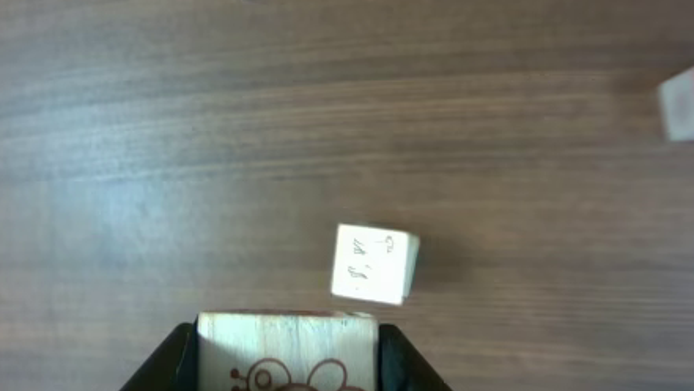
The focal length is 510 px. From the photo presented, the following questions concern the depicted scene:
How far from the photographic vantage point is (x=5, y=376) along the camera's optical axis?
29.8 cm

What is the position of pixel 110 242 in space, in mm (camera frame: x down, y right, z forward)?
(28, -143, 296)

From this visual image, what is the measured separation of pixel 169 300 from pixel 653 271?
0.256 meters

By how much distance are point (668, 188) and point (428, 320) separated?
13.6cm

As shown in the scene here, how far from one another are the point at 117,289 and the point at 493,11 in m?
0.268

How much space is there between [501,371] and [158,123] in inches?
9.20

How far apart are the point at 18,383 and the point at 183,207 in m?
0.151

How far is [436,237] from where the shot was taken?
28.1 cm

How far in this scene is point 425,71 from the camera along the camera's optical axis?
0.285 metres

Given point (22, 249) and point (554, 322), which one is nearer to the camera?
point (554, 322)

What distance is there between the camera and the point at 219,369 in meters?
0.083

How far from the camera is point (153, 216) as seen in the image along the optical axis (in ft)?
0.967

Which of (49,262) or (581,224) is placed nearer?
(581,224)

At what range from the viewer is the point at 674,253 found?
0.893 feet

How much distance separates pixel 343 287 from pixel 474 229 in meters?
0.090

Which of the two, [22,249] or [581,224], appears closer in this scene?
[581,224]

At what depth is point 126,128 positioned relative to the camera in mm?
299

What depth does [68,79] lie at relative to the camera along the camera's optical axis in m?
0.303

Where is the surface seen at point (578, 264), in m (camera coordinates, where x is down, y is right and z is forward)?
(0.034, 0.116, 0.275)

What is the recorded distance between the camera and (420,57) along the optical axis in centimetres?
28.6

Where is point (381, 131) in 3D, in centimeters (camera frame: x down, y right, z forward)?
(-3.6, 1.8, 28.6)
